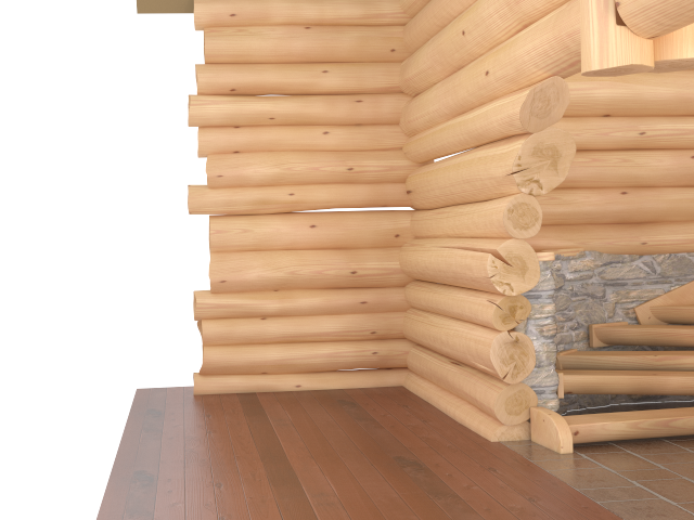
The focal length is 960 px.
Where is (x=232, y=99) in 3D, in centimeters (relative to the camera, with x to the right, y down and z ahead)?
(-125, -176, 1040)

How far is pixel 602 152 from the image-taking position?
9.31 metres

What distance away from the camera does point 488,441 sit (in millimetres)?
7873

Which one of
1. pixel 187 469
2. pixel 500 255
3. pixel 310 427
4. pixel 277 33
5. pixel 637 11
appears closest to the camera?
pixel 637 11

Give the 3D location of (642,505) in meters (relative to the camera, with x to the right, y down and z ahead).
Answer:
(1.78, 1.48, 5.99)

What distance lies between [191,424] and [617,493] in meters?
4.05

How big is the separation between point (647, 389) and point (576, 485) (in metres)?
2.03

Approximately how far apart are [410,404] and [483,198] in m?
2.32

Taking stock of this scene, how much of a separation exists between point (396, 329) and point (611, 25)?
5.81 meters

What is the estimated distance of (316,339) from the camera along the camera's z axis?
10747mm

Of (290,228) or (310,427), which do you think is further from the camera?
(290,228)

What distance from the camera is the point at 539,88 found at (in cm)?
684

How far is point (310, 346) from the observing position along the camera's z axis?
10716 mm

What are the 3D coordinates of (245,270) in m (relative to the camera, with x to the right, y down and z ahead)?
(-1.11, 0.11, 10.48)

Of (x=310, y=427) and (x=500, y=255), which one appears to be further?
(x=310, y=427)

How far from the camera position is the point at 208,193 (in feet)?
34.4

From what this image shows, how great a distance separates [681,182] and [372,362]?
3.73m

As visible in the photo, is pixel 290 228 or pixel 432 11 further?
pixel 290 228

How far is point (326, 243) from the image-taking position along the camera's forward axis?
1073 cm

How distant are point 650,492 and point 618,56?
9.05 ft

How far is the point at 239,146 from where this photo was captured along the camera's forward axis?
10.5 m

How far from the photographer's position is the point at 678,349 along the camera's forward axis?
949 cm

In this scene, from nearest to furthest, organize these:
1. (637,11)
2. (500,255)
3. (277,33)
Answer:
1. (637,11)
2. (500,255)
3. (277,33)
